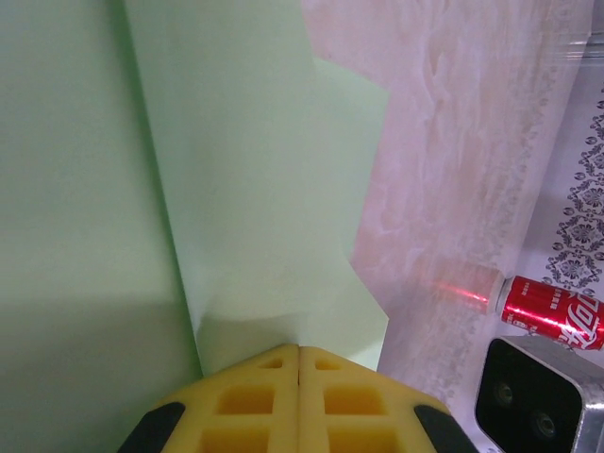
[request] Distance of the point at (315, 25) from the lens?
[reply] about 81 mm
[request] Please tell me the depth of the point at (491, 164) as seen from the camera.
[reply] about 251 mm
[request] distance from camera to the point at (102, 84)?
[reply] about 50 mm
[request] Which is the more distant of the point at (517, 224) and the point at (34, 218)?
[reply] the point at (517, 224)
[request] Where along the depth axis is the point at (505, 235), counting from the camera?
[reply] about 389 mm
